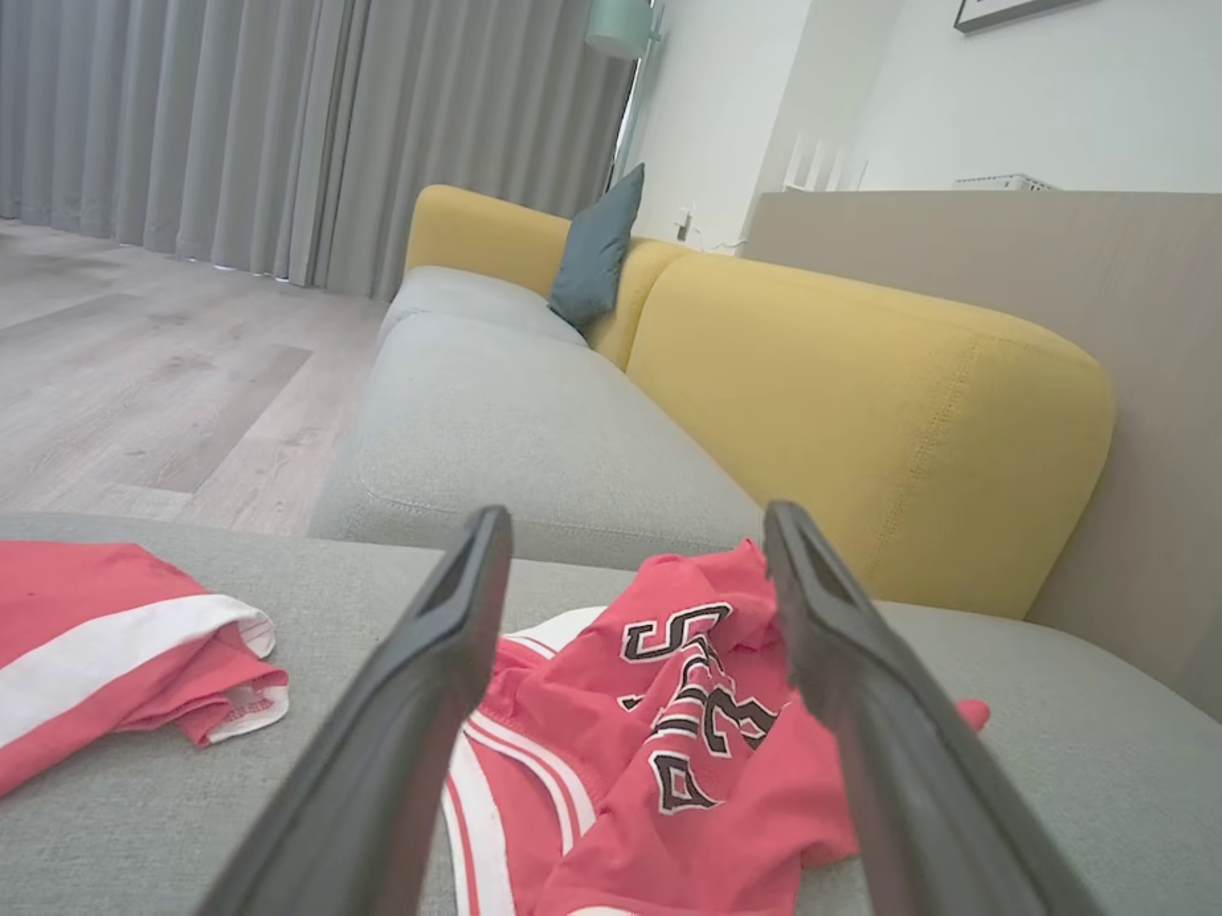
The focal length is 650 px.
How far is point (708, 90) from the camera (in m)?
2.399
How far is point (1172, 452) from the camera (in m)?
0.756
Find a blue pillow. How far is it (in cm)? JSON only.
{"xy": [600, 232], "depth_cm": 195.3}
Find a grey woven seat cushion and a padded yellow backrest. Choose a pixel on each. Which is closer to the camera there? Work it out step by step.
Grey woven seat cushion: pixel (506, 421), depth ≈ 85.3 cm
Padded yellow backrest: pixel (889, 404), depth ≈ 77.3 cm
Compare the depths: 77.3 < 85.3
Closer to the camera: padded yellow backrest
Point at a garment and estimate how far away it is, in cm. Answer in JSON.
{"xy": [5, 649], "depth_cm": 26.2}
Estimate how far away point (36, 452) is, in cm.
115.2
